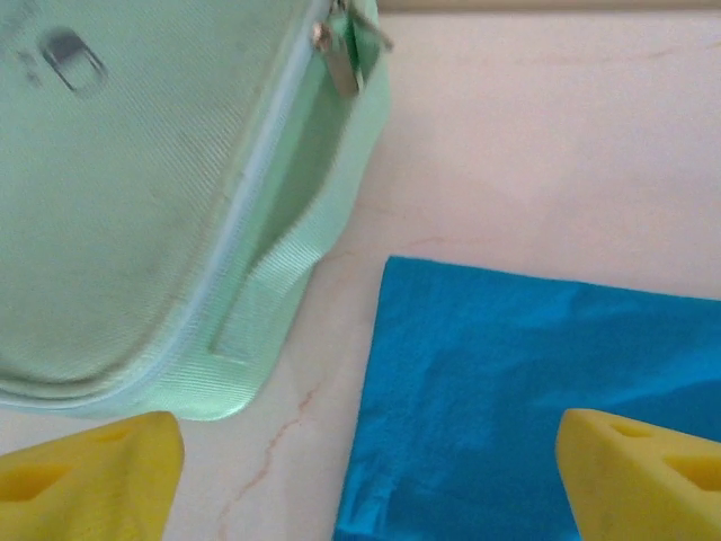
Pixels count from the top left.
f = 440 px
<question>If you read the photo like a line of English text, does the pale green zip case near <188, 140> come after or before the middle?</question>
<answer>before</answer>
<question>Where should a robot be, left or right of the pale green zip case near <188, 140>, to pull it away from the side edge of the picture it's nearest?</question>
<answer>right</answer>
